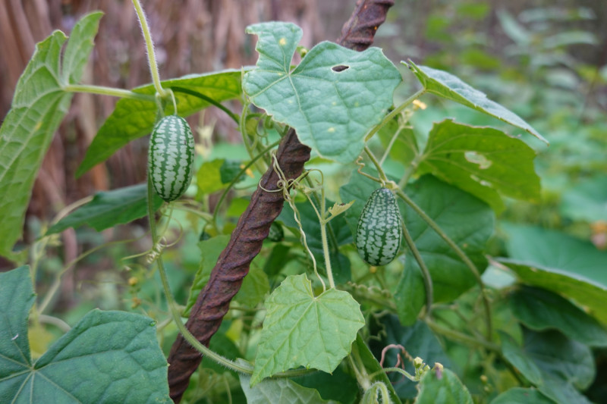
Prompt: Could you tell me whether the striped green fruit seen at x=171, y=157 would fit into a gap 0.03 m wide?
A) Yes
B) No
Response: A) Yes

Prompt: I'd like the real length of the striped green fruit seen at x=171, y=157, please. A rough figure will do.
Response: 0.03 m

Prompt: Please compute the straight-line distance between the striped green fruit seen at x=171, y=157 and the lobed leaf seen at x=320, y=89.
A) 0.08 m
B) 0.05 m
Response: B) 0.05 m

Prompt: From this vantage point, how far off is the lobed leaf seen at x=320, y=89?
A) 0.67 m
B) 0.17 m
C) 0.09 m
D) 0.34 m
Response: B) 0.17 m

